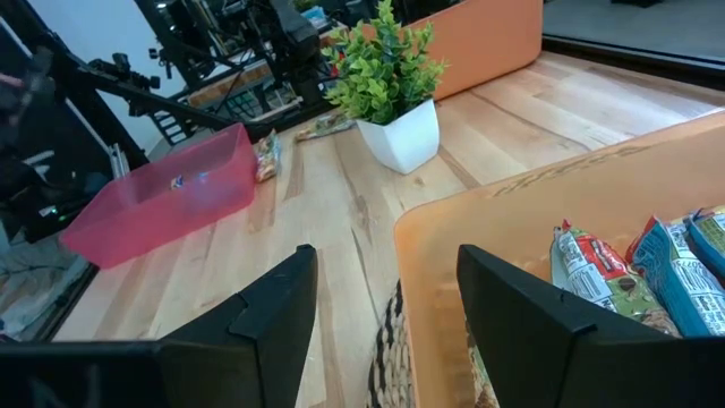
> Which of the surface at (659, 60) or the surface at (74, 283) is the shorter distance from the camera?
the surface at (659, 60)
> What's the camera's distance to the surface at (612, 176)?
~21.7 cm
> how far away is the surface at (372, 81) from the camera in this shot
~34.2 cm
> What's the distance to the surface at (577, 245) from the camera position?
~21.1 cm
